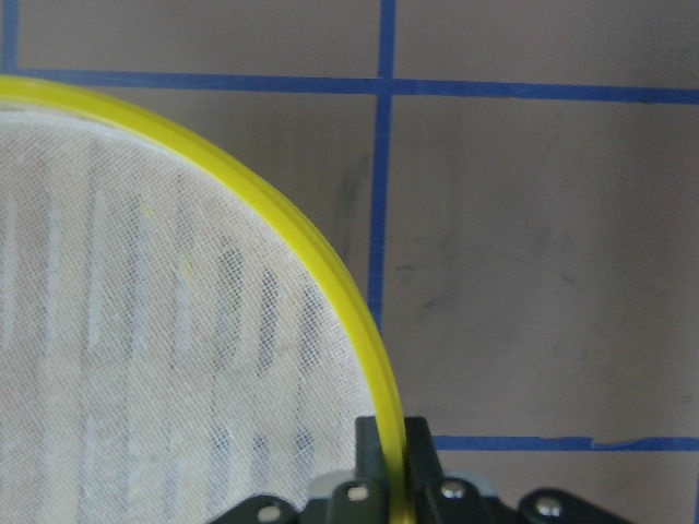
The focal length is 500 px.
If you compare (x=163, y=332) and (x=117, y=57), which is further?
(x=117, y=57)

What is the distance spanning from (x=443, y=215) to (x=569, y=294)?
0.10m

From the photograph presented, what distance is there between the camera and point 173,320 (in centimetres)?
15.7

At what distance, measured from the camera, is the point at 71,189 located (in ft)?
0.48

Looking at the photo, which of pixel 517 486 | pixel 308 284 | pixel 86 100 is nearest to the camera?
pixel 86 100

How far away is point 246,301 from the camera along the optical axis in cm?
15.3

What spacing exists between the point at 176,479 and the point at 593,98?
0.33 m

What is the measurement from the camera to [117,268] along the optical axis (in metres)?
0.15

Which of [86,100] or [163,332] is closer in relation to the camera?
[86,100]

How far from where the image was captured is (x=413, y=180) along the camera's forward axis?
332 mm

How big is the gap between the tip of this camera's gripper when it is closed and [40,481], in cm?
11.2

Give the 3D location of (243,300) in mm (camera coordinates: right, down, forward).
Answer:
(-34, 13, 153)

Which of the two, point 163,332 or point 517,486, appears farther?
point 517,486

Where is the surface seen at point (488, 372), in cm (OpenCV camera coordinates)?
(9.0, 7.7, 34.2)

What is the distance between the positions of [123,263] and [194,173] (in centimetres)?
3.9

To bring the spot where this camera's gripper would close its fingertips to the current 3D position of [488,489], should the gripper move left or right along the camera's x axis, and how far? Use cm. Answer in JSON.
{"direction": "right", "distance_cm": 2.0}

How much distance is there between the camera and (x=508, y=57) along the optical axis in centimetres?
32.9

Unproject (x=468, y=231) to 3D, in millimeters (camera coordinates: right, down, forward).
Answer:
(74, -18, 335)

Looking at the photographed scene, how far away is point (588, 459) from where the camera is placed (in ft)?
1.14

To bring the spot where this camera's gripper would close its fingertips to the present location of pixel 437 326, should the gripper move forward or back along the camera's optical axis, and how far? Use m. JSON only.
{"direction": "forward", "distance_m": 0.179}

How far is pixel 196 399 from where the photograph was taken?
15.9 centimetres

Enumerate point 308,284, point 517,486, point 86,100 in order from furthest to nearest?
point 517,486 → point 308,284 → point 86,100

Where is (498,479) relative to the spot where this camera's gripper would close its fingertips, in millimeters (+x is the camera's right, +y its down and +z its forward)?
(87, 92, 187)

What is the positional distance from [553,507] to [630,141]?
0.986ft

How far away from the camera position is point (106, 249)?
15.4 centimetres

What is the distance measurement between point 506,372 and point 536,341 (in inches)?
1.17
